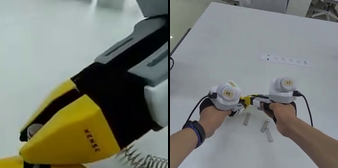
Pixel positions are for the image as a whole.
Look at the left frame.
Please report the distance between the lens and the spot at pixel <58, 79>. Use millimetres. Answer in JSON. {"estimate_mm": 257}
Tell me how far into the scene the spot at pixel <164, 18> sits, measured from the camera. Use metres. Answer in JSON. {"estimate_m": 0.11}
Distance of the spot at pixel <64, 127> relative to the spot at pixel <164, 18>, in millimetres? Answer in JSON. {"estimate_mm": 103}
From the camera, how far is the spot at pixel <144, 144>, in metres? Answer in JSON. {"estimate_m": 0.20}
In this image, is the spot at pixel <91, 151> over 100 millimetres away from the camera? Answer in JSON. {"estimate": false}
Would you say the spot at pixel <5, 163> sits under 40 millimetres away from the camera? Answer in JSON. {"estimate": false}
